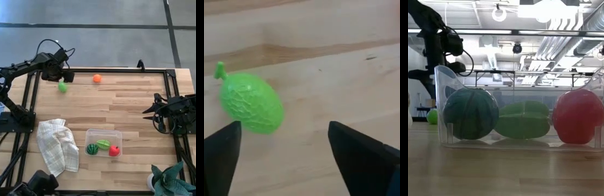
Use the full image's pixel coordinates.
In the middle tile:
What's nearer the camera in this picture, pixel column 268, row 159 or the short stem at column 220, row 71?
The short stem at column 220, row 71.
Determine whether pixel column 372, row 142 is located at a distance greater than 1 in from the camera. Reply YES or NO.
YES.
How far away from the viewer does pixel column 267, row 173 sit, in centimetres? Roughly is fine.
Around 22 cm.
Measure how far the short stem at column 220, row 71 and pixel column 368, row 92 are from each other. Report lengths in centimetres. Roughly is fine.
Around 18 cm.
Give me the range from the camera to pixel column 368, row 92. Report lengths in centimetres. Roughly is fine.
Around 24 cm.
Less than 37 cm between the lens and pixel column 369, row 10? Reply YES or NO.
YES.
